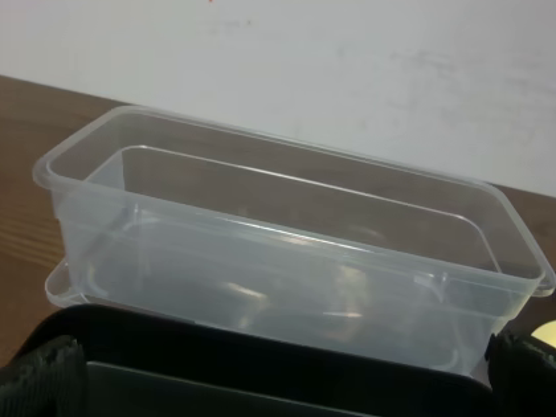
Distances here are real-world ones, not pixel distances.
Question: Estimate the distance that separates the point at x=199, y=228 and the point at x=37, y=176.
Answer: About 9.8 cm

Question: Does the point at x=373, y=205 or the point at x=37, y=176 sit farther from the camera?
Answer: The point at x=373, y=205

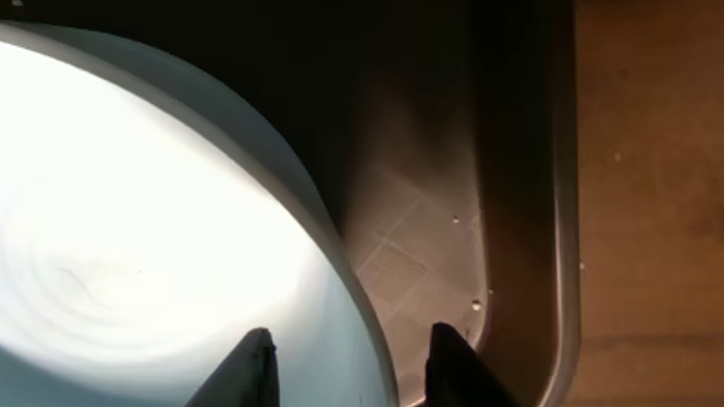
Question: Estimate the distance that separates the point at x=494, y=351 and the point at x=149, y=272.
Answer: About 7.9 cm

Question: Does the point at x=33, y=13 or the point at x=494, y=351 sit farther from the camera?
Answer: The point at x=494, y=351

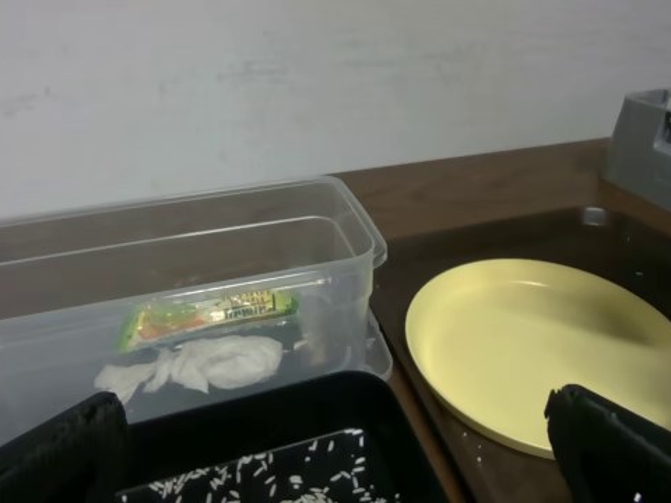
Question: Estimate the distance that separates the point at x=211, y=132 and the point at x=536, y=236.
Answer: About 39.2 cm

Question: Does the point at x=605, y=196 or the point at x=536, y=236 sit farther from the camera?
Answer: The point at x=605, y=196

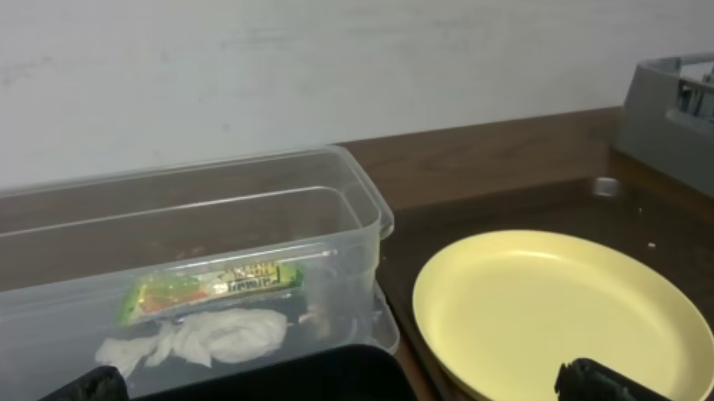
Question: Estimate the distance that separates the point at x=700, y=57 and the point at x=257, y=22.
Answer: About 53.6 cm

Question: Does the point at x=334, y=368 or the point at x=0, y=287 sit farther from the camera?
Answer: The point at x=0, y=287

